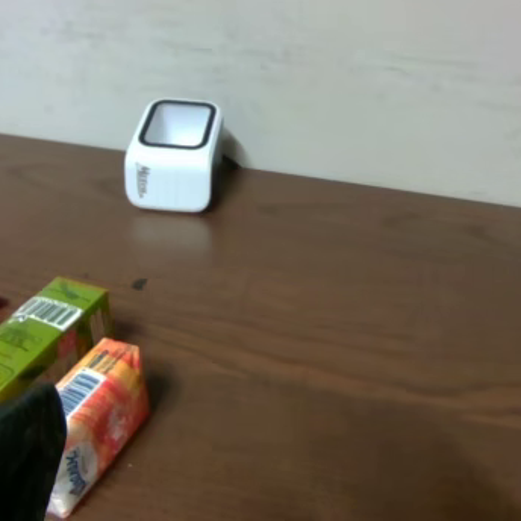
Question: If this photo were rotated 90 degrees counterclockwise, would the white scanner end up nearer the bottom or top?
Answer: Bottom

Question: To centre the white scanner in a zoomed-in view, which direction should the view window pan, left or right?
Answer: Left

